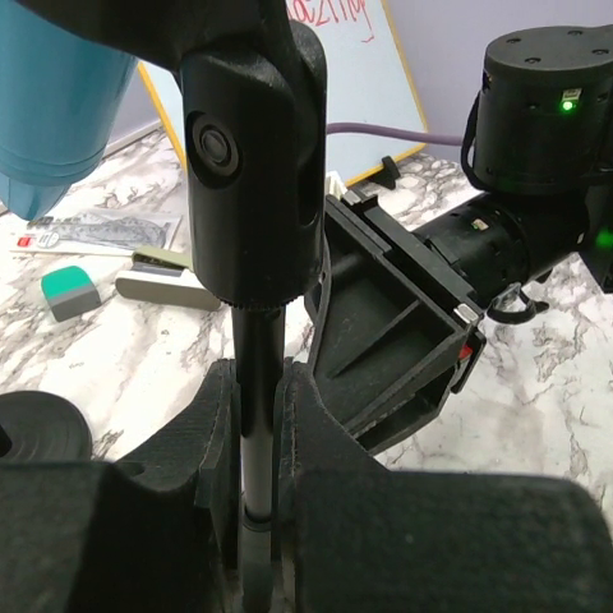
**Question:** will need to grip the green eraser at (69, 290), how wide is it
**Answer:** Approx. 0.042 meters

